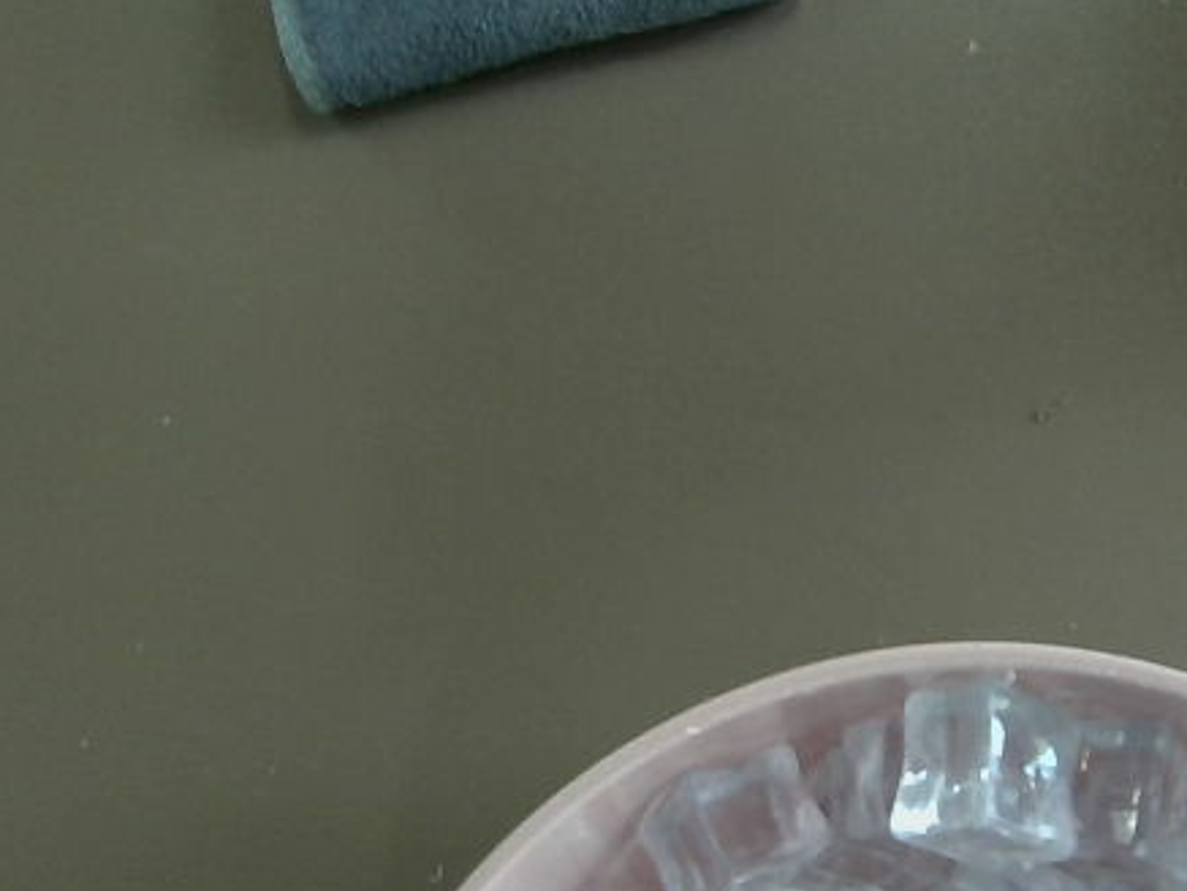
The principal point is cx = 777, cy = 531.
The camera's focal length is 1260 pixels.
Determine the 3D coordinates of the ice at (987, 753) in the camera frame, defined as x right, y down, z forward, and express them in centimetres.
(3.2, 3.4, 19.1)
